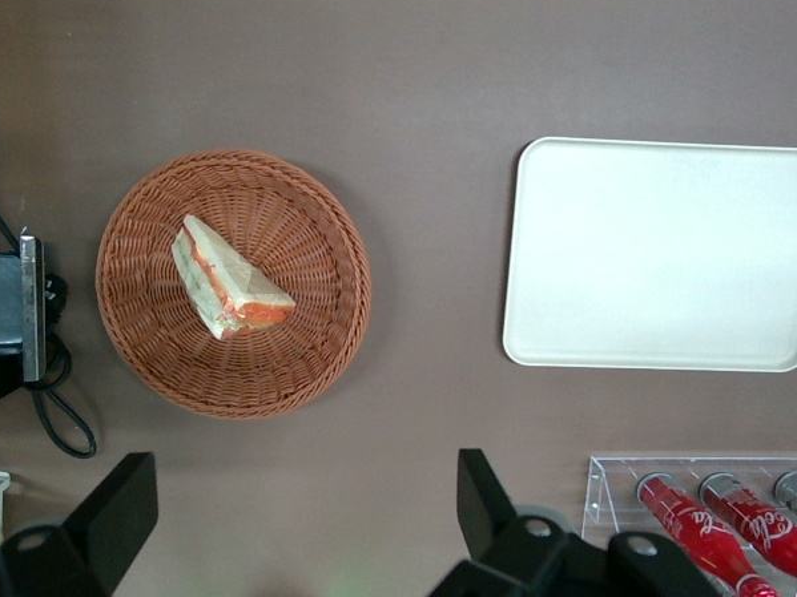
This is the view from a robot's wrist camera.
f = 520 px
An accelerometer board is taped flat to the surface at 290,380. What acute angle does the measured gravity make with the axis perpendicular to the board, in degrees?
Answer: 52
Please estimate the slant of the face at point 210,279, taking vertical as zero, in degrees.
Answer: 46
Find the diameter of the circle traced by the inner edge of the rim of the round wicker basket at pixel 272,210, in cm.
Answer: 27
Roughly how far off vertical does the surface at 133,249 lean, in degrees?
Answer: 33
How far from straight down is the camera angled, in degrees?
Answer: 13
